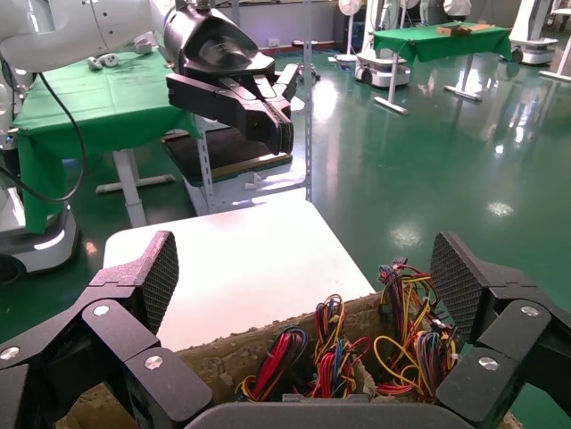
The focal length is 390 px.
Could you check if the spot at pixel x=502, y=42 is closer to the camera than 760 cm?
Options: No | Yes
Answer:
Yes
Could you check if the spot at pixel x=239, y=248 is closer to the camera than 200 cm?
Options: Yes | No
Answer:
Yes
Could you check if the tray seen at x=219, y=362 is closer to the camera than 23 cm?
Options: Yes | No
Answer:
No
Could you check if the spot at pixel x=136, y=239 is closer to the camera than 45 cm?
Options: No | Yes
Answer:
No
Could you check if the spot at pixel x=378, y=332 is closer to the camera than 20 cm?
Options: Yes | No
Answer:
No
